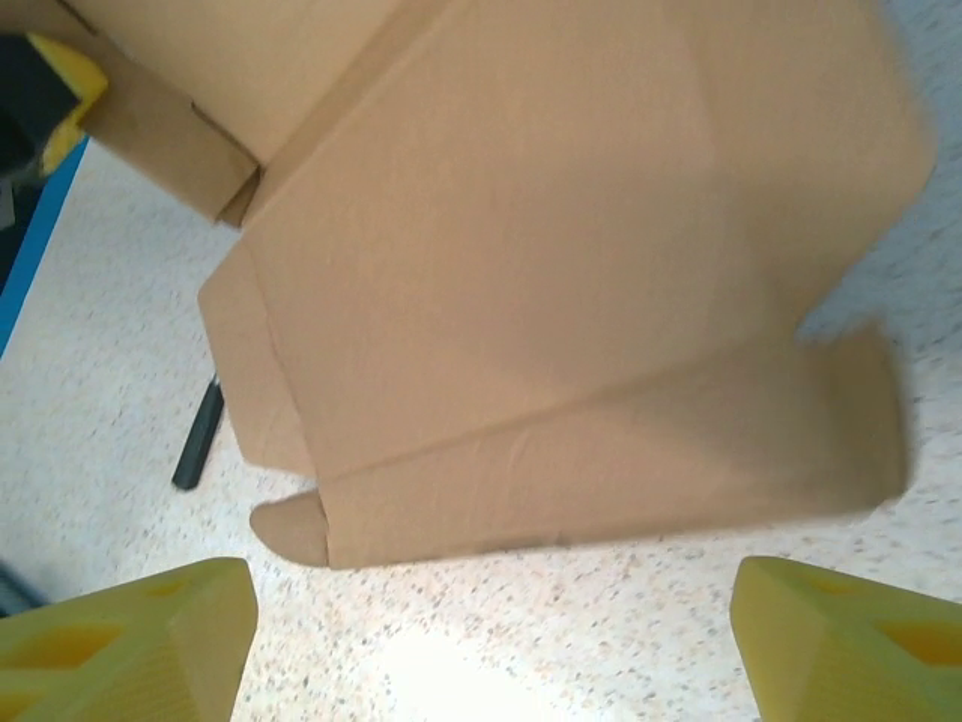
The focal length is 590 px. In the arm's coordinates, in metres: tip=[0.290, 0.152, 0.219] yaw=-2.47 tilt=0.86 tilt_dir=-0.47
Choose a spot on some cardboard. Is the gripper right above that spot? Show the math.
Cardboard: pixel (439, 196)
Spot straight below the gripper: (684, 559)
Error right in the picture ≈ -0.066 m
Error up in the picture ≈ 0.146 m
Picture right, in the arm's axes = (cos(yaw), sin(yaw)) = (cos(-2.47), sin(-2.47)) = (-0.783, -0.622)
Picture up, in the arm's axes = (-sin(yaw), cos(yaw)) = (0.622, -0.783)
Move = error right * picture right + error up * picture up = -0.066 * (-0.783, -0.622) + 0.146 * (0.622, -0.783) = (0.142, -0.073) m
New position = tip + move = (0.290, 0.152) + (0.142, -0.073) = (0.432, 0.079) m
Length of the move = sqrt(0.142^2 + (-0.073)^2) = 0.160 m
Lined up (within 0.02 m)? 0.160 >= 0.02, so no
